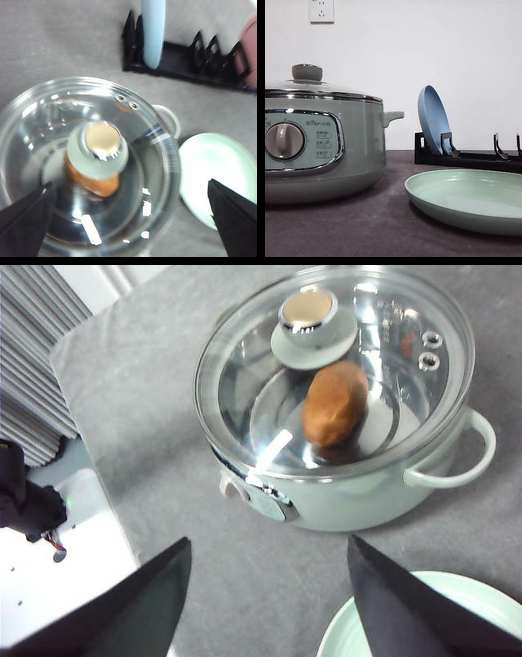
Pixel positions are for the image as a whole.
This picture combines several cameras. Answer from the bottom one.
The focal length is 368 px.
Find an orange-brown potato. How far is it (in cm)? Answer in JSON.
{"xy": [334, 403], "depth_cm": 34.3}
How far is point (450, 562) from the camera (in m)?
0.35
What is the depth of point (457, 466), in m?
0.39
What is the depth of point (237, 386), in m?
0.40
